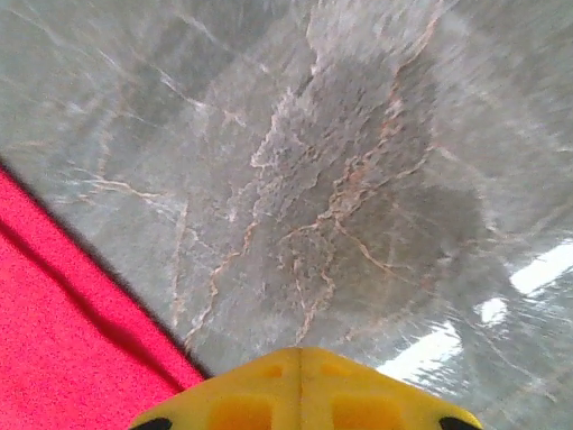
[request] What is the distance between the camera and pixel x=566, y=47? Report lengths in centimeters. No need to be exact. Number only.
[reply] 9
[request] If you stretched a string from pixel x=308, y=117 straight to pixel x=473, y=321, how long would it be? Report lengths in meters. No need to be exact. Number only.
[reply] 0.06
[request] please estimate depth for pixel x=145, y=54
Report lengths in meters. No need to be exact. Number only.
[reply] 0.11
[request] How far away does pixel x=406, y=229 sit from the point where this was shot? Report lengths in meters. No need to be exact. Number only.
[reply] 0.10
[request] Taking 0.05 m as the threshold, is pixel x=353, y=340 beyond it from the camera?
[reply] Yes.
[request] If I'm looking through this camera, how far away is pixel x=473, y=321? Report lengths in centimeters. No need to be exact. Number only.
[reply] 11
